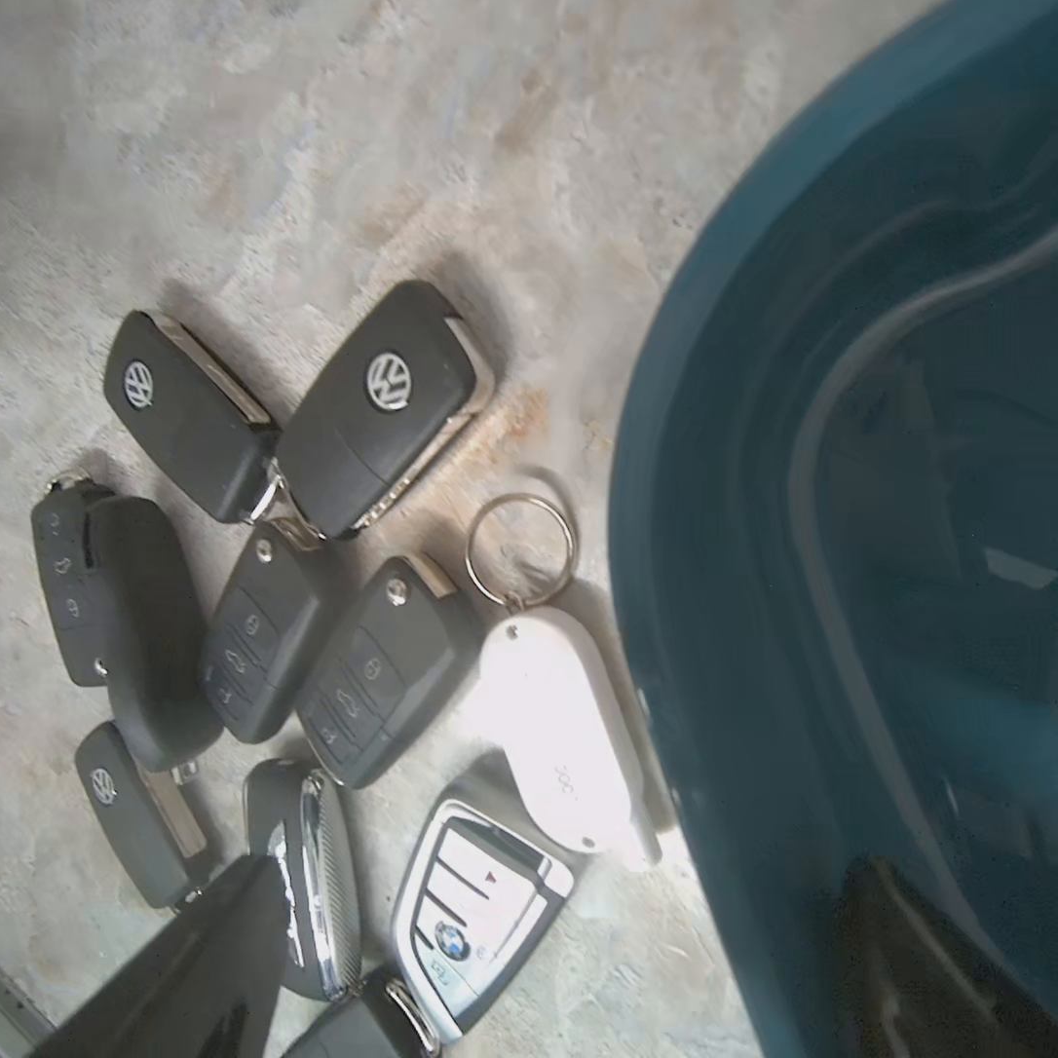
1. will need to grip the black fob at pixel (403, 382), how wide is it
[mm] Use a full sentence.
The width of the black fob at pixel (403, 382) is 36 millimetres.
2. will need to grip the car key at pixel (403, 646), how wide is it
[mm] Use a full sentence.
The width of the car key at pixel (403, 646) is 35 millimetres.
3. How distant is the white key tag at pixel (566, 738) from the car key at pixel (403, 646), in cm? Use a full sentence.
The actual distance between the car key at pixel (403, 646) and the white key tag at pixel (566, 738) is close to 4.6 centimetres.
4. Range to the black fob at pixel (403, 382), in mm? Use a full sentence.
The camera sees the black fob at pixel (403, 382) at a depth of 152 millimetres.
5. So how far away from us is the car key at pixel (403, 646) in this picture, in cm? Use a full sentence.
The camera sees the car key at pixel (403, 646) at a depth of 16.7 centimetres.
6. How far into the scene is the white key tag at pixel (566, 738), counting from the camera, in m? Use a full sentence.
The camera sees the white key tag at pixel (566, 738) at a depth of 0.156 metres.
